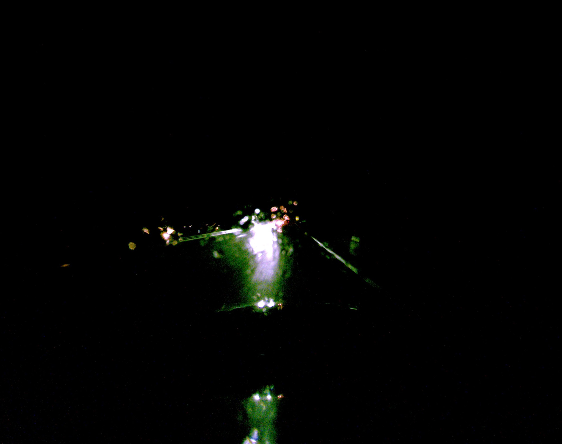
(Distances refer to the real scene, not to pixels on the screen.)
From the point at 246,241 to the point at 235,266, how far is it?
9.11m

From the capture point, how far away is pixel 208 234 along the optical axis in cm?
1589

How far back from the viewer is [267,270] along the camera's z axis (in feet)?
21.7

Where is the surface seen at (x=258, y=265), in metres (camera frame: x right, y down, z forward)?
(-0.94, 1.53, 7.35)

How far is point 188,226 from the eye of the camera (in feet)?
39.6

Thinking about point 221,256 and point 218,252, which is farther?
point 218,252

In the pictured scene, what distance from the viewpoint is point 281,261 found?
25.7 ft

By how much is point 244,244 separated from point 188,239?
3.68m

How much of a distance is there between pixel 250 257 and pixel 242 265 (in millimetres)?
1871

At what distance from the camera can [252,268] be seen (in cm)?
697

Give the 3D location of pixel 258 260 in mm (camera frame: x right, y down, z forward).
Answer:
(-1047, 1569, 8391)

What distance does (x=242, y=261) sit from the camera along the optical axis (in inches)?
310

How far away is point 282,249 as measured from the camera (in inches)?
440

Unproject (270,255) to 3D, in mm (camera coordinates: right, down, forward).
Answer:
(-656, 1532, 9254)

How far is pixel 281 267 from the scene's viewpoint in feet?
22.7

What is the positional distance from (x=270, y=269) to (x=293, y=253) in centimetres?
323

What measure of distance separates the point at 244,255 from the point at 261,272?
3.02 meters

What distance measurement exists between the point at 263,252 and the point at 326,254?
3.06m

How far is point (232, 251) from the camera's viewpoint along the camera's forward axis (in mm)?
10983
